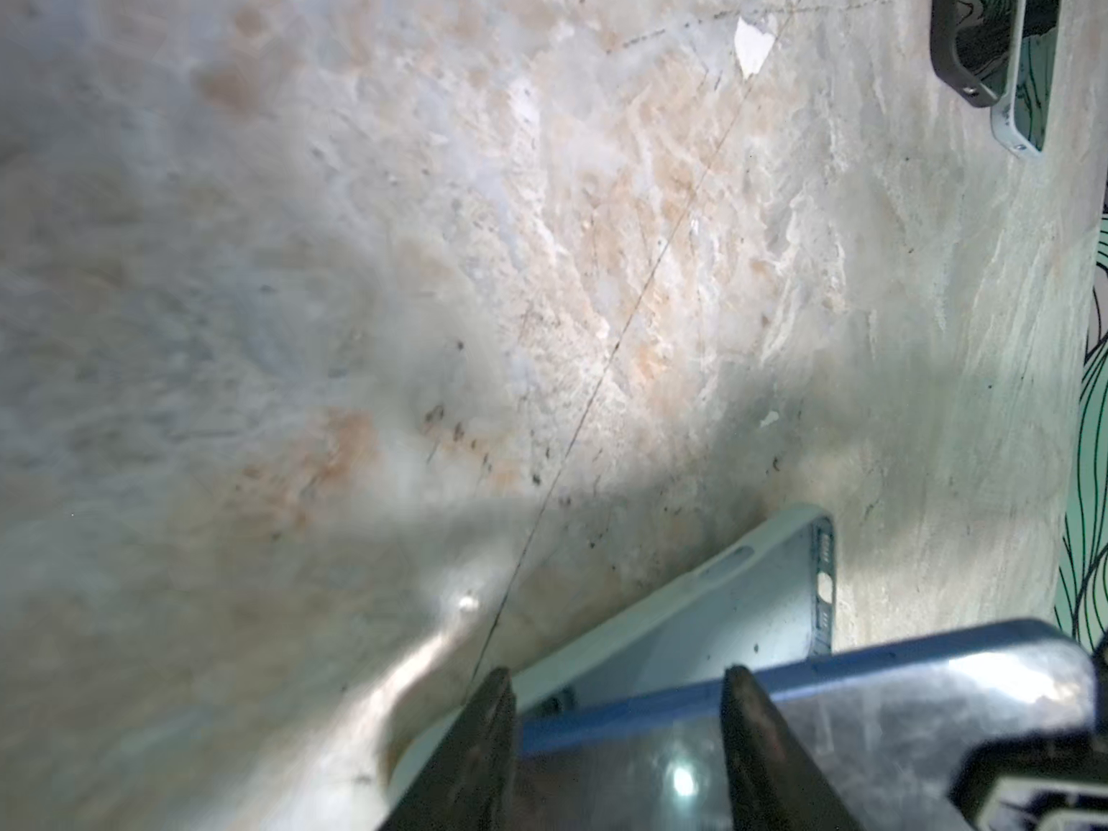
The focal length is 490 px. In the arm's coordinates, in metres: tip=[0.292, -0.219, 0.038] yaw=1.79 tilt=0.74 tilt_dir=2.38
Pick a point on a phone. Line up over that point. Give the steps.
Phone: pixel (1022, 104)
Spot straight below the gripper: (530, 621)
Offset right in the picture ≈ 0.322 m
Offset up in the picture ≈ 0.204 m
Picture right, in the arm's axes = (cos(yaw), sin(yaw)) = (cos(1.79), sin(1.79)) = (-0.217, 0.976)
Picture up, in the arm's axes = (-sin(yaw), cos(yaw)) = (-0.976, -0.217)
Move = offset right × picture right + offset up × picture up = 0.322 × (-0.217, 0.976) + 0.204 × (-0.976, -0.217) = (-0.269, 0.270) m
New position = tip + move = (0.292, -0.219) + (-0.269, 0.270) = (0.023, 0.051) m
Length of the move = √((-0.269)² + 0.270²) = 0.381 m
Lined up to begin with (within 0.02 m)? 0.381 ≥ 0.02, so no
